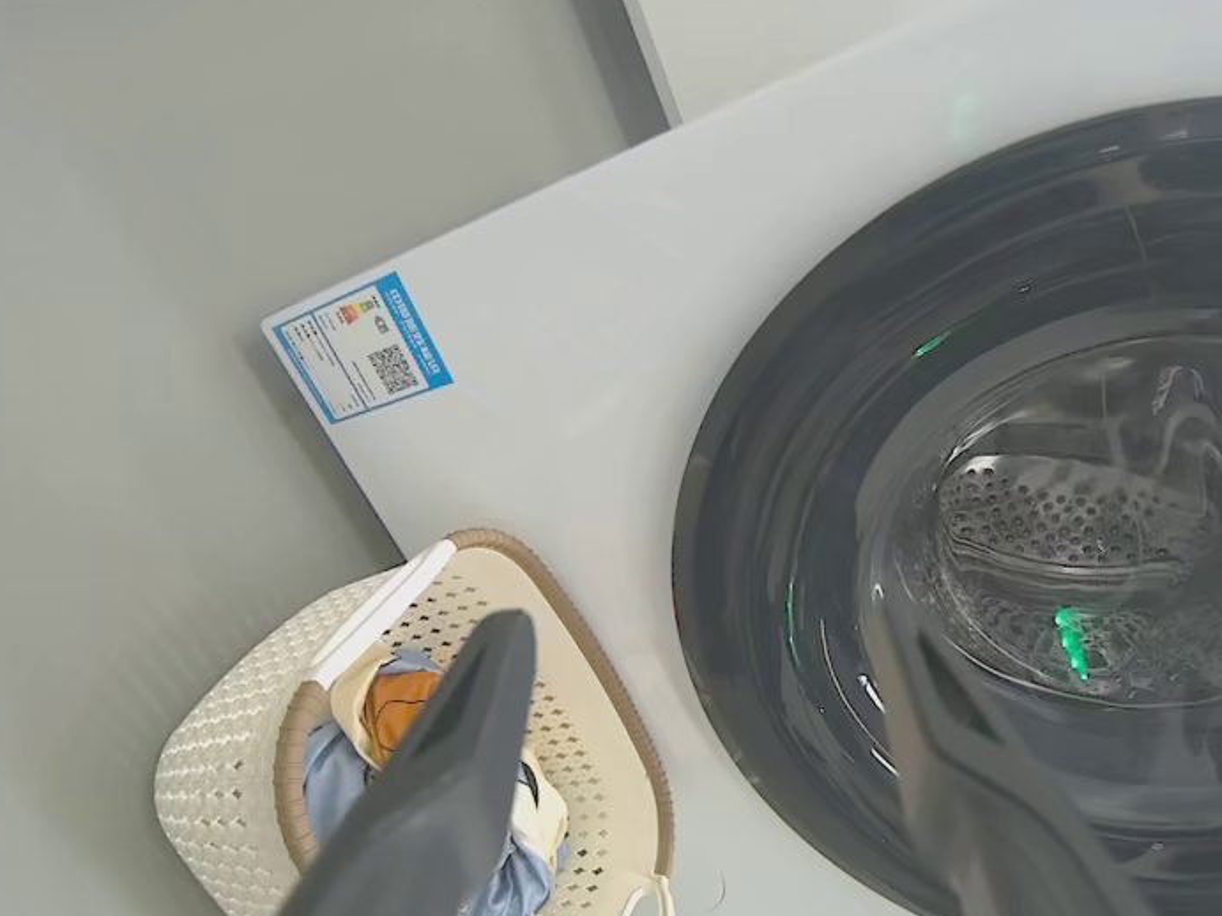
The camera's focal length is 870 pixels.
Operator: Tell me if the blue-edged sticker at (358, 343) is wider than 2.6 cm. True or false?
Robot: true
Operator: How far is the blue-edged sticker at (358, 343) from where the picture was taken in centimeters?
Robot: 50 cm
